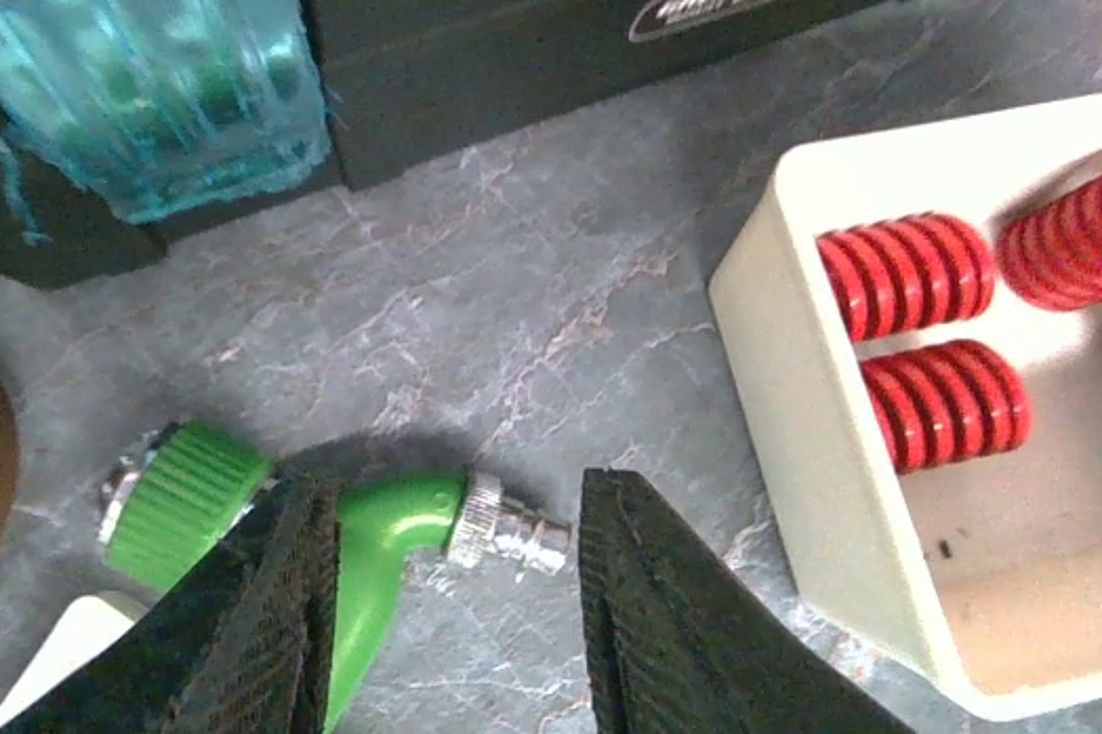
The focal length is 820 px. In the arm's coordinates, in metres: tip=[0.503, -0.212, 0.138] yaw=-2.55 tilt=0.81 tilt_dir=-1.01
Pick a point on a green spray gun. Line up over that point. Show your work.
Green spray gun: at (173, 497)
Going straight down, the gripper lands at: (463, 566)
Offset right in the picture ≈ -0.065 m
Offset up in the picture ≈ 0.013 m
Picture right, in the arm's axes = (cos(yaw), sin(yaw)) = (cos(-2.55), sin(-2.55)) = (-0.830, -0.558)
Picture up, in the arm's axes = (-sin(yaw), cos(yaw)) = (0.558, -0.830)
Move = offset right · picture right + offset up · picture up = -0.065 · (-0.830, -0.558) + 0.013 · (0.558, -0.830) = (0.061, 0.025) m
Goal = tip + move = (0.503, -0.212) + (0.061, 0.025) = (0.564, -0.187) m
Length of the move = √(0.061² + 0.025²) = 0.066 m
Lined up to begin with (within 0.02 m)? 0.066 ≥ 0.02, so no
